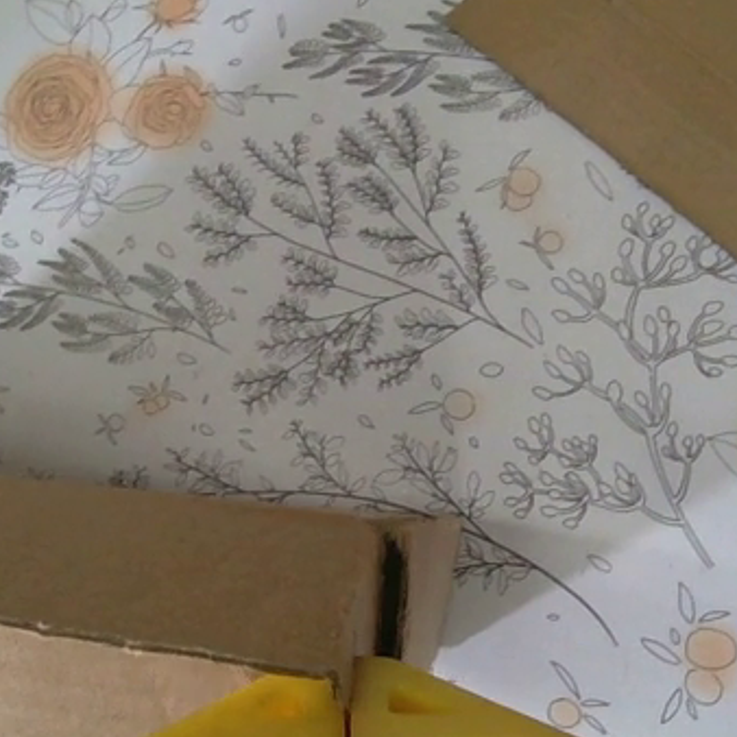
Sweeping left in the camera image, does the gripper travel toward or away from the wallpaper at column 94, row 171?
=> toward
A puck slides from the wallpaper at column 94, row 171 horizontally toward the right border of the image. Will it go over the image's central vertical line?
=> yes
